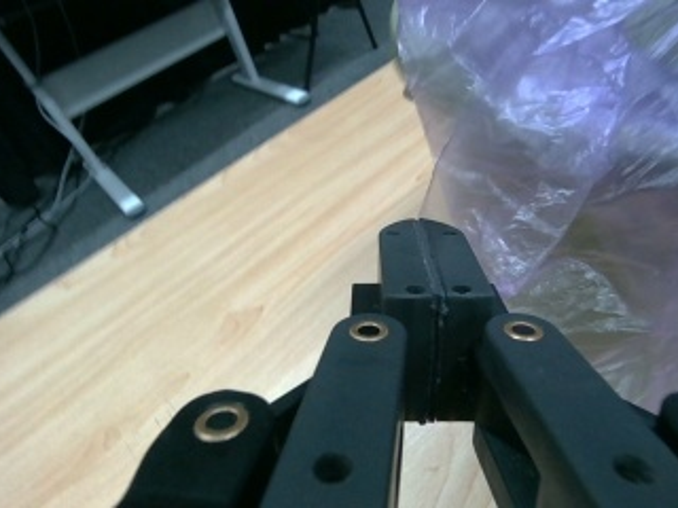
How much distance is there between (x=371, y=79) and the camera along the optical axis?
1.802 ft

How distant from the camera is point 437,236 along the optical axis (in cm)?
11.5

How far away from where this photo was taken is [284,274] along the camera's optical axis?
0.363 metres

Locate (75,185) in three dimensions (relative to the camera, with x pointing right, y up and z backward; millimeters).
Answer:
(-987, 259, -1821)

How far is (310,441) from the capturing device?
0.176 feet

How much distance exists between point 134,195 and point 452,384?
173.0 centimetres

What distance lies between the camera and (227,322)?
0.344 metres

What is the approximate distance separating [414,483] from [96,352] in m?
0.253

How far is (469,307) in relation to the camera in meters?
0.082

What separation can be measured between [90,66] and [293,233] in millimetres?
1673

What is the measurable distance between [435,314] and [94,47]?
2.091 meters

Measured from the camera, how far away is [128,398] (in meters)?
0.320

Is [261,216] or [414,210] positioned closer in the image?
[414,210]

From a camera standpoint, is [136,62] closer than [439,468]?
No

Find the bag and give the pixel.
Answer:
(611, 159)

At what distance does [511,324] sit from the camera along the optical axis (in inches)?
2.98

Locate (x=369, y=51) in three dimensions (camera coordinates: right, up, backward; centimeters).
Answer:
(14.1, 90.9, -205.8)

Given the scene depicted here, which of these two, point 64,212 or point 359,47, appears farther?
point 359,47
